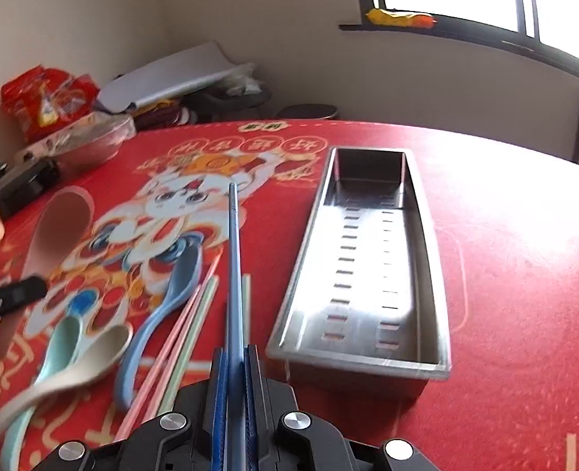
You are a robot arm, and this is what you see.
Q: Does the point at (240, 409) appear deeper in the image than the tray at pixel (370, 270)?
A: No.
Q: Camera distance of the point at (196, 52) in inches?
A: 45.8
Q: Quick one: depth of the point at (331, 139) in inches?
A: 20.2
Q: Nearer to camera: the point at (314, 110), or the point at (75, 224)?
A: point at (75, 224)
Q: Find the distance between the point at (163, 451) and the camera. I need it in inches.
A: 2.3
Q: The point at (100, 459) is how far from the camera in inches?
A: 2.2
